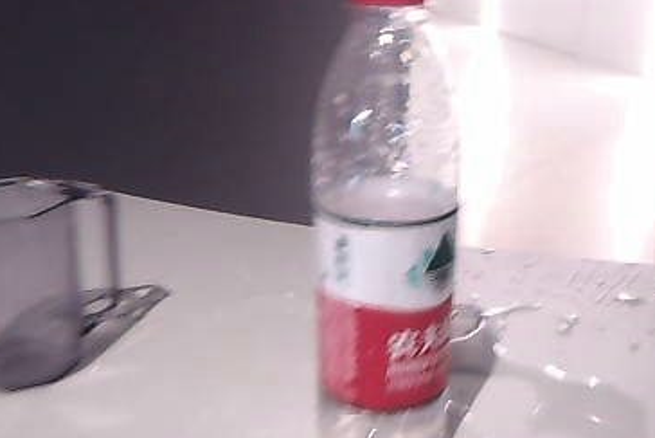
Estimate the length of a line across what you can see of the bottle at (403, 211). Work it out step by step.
True size ≈ 5.9 cm
Opposite edges: (315, 211), (456, 211)
Size in pixels = 456 - 315 = 141 px
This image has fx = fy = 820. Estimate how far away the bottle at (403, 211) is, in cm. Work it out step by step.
Distance from the camera = focal length · true size / size in pixels = 820 · 5.9 / 141 = 34.3 cm
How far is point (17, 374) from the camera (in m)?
0.459
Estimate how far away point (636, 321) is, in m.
0.537
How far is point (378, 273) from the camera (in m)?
0.345
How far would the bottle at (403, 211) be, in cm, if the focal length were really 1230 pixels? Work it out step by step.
Distance from the camera = focal length · true size / size in pixels = 1230 · 5.9 / 141 = 51.5 cm
